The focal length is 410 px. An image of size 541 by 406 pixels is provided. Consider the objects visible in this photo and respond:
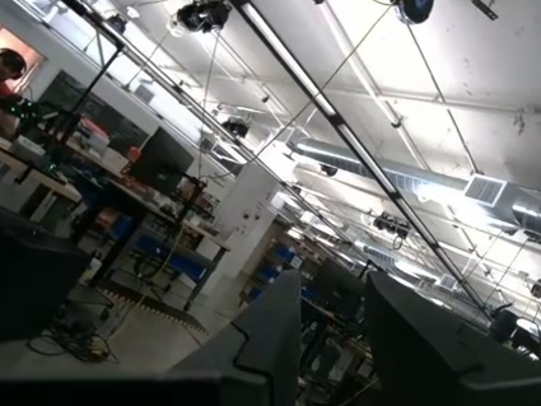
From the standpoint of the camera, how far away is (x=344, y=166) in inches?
200.91

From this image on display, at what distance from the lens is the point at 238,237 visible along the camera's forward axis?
546.0cm

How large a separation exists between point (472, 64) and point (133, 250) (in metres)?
3.196

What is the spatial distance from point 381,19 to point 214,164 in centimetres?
334.5

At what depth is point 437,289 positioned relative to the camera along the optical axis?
5573 millimetres

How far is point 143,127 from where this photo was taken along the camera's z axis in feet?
18.256

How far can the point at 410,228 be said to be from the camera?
570.3 centimetres

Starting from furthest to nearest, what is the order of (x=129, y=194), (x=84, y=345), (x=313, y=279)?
(x=313, y=279)
(x=129, y=194)
(x=84, y=345)

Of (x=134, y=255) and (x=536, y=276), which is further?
(x=536, y=276)

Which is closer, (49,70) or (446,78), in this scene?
(446,78)

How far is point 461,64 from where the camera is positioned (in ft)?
10.331

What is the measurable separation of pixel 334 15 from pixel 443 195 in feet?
6.934

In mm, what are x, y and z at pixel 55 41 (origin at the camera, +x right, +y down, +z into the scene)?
(-2452, -1846, 4921)

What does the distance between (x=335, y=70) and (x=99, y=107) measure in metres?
3.063

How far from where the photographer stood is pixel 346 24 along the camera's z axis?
3569 millimetres

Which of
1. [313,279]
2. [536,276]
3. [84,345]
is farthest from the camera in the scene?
[536,276]

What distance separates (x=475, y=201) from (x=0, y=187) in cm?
391.0

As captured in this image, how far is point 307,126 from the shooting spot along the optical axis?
18.248 feet

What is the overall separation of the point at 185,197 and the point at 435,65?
93.80 inches

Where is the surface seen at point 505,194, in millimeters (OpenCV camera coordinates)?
(2193, -84, 3694)

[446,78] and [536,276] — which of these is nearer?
[446,78]

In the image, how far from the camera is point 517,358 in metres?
0.060

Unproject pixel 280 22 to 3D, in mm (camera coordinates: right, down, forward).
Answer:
(106, -1753, 4059)
